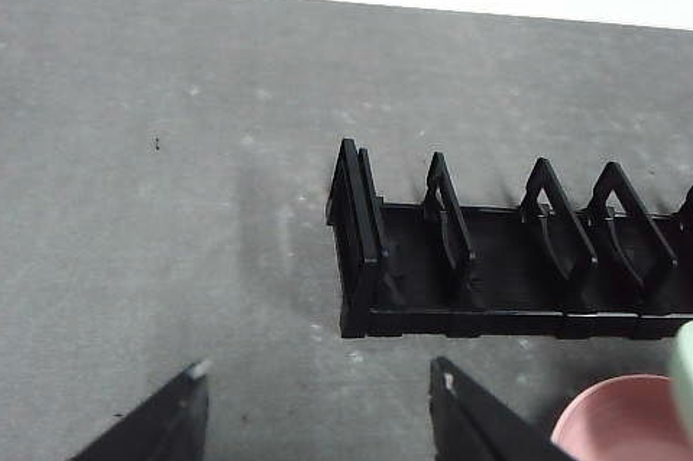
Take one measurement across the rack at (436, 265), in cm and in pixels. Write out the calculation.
Actual size: about 12.1 cm
Edge pixels: (549, 164), (549, 334)
Apparent size = 334 - 164 = 170 px
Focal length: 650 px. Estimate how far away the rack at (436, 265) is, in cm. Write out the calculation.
Distance = focal length * actual size / apparent size = 650 * 12.1 / 170 = 46.3 cm
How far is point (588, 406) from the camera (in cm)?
40.5
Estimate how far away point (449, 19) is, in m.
0.78
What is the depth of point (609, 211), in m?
0.52
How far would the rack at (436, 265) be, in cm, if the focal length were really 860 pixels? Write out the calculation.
Distance = focal length * actual size / apparent size = 860 * 12.1 / 170 = 61.2 cm
